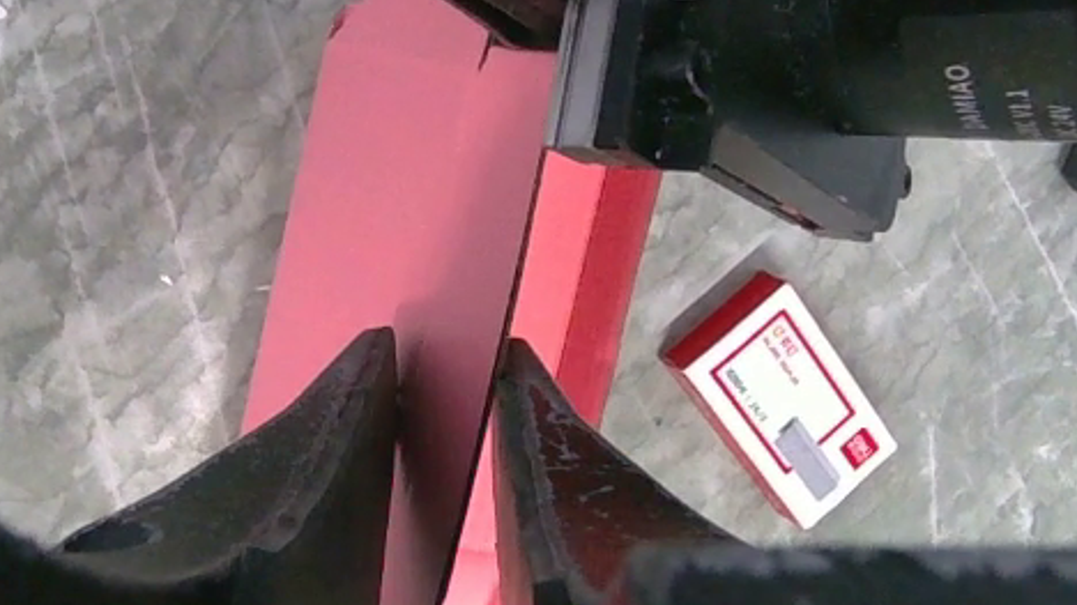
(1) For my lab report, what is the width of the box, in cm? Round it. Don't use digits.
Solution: Four centimetres
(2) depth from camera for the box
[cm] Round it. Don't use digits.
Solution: Twenty-seven centimetres
